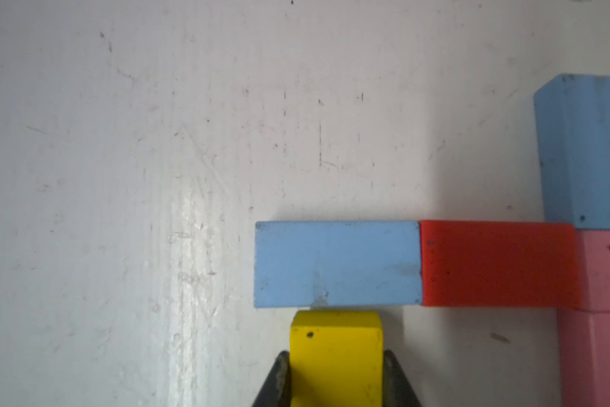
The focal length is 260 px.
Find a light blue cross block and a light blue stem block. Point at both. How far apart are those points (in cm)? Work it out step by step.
Light blue cross block: at (588, 152), depth ≈ 10.6 cm
Light blue stem block: at (337, 265), depth ≈ 9.7 cm
Offset in the image plane ≈ 10.9 cm
Depth offset = 10.6 - 9.7 = 0.9 cm
Distance = √(offset in the image plane² + depth offset²) = √(10.9² + 0.9²) = 10.9 cm
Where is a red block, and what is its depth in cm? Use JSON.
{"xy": [497, 263], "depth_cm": 10.0}
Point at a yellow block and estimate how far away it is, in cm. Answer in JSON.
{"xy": [335, 332], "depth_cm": 8.5}
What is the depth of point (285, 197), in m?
0.11
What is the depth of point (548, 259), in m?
0.10
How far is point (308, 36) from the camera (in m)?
0.12
